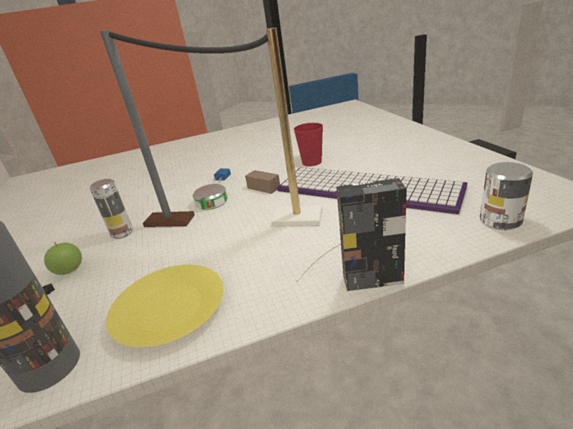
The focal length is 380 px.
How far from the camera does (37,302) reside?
50.1 cm

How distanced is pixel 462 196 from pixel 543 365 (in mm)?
770

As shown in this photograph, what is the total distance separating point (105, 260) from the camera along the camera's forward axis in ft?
2.632

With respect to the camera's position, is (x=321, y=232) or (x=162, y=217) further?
(x=162, y=217)

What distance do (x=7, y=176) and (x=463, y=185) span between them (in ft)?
4.950

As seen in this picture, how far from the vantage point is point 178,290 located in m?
0.675

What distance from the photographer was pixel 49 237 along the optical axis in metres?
0.931

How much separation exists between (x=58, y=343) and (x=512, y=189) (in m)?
0.765

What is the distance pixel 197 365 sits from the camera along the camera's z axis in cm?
54.0

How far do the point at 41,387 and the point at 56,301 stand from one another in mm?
212

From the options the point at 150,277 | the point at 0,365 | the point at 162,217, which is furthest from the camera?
the point at 162,217

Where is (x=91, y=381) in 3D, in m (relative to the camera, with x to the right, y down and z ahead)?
(-0.277, 0.237, 0.533)

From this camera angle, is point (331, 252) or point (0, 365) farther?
point (331, 252)

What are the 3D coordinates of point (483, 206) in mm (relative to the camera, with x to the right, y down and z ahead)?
(377, -14, 720)

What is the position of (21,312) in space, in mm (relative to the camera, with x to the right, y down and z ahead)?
(-339, 126, 481)

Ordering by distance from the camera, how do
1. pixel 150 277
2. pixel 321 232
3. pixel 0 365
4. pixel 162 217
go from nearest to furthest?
pixel 0 365
pixel 150 277
pixel 321 232
pixel 162 217

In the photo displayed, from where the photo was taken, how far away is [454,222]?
2.467 ft

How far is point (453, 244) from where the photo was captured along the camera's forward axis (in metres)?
0.691

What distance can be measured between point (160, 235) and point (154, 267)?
0.402 feet

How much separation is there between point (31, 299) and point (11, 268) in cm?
5.2

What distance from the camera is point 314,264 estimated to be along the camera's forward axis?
69.5cm

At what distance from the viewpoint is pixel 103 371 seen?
54.5 centimetres

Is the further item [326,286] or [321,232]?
[321,232]
